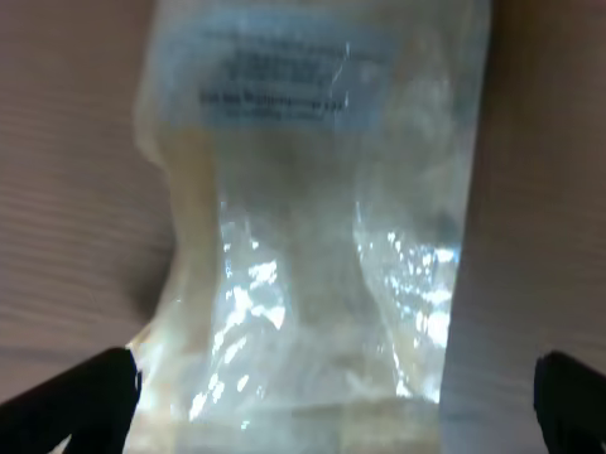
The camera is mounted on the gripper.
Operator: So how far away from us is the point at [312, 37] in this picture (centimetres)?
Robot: approx. 15 centimeters
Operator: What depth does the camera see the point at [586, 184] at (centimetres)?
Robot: approx. 16 centimeters
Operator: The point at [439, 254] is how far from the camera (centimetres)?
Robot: approx. 16 centimeters
